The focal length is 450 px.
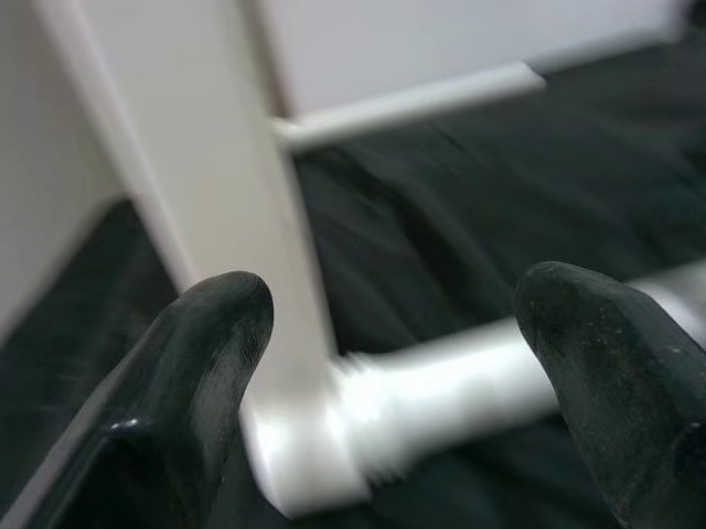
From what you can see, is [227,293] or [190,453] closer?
[190,453]

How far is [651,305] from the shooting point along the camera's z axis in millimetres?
72

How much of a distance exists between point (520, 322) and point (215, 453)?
0.070 metres

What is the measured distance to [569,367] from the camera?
81 millimetres

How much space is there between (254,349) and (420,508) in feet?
0.430

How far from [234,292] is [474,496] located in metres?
0.150

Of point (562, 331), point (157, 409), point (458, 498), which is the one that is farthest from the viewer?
point (458, 498)

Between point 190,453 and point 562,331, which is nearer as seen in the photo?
point 190,453

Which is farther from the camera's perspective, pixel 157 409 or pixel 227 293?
pixel 227 293

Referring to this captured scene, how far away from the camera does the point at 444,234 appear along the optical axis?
37.2 centimetres

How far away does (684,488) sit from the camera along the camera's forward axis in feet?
0.186

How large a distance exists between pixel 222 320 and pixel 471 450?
158 mm

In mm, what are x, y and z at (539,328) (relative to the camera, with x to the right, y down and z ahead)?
(38, 14, 93)

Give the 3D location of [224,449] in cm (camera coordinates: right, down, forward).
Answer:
(-2.3, 3.1, 7.5)

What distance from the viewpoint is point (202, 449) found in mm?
65

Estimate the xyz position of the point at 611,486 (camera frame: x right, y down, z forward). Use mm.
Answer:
(40, 35, 70)

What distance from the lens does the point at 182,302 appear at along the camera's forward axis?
0.260 feet

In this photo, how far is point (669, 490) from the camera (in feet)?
0.193

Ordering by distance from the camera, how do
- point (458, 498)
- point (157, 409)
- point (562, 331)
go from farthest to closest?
point (458, 498), point (562, 331), point (157, 409)

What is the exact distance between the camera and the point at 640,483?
63mm

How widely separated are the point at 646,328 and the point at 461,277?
257 millimetres

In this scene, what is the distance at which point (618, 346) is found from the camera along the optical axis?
6.8 cm
